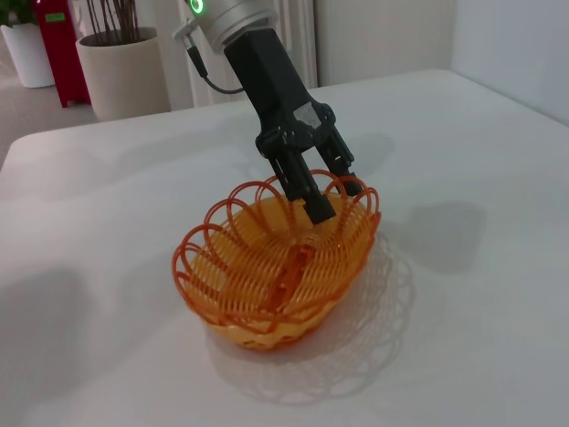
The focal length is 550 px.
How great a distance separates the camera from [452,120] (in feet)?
2.084

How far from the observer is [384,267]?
40.3 cm

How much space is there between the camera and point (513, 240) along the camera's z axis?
1.377ft

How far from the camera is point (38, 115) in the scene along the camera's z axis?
2.353 m

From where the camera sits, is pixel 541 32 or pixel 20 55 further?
pixel 20 55

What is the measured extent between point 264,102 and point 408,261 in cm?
15.7

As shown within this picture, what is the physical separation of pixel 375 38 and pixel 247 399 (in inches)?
41.66

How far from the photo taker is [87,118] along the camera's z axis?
89.44 inches

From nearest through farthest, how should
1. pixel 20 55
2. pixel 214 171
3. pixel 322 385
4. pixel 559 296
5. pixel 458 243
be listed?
pixel 322 385 → pixel 559 296 → pixel 458 243 → pixel 214 171 → pixel 20 55

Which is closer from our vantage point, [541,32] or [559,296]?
[559,296]

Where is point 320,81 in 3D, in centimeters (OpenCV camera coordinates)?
(11.0, -40.7, 170.5)

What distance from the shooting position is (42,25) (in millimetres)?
2285

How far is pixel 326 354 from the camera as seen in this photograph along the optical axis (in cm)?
33.3

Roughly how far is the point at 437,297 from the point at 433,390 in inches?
3.16

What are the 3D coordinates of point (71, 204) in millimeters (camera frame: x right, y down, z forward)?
(-203, -8, 534)

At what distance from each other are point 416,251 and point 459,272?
38 mm

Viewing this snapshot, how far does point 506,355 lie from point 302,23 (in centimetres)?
145.4

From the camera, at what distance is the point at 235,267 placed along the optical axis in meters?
0.385

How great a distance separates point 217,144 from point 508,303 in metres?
0.379

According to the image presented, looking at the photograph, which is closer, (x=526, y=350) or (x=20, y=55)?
(x=526, y=350)

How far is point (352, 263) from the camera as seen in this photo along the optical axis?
36.9 centimetres

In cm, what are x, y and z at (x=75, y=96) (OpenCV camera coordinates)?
(-91.4, -51.4, 245.5)

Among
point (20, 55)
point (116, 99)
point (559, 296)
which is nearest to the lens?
point (559, 296)
